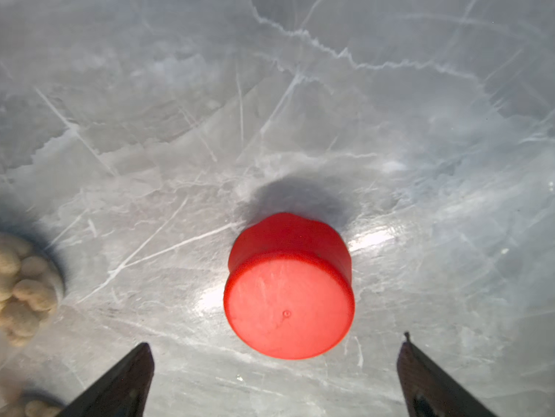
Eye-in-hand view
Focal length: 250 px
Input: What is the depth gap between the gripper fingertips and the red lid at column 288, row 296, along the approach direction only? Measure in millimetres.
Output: 26
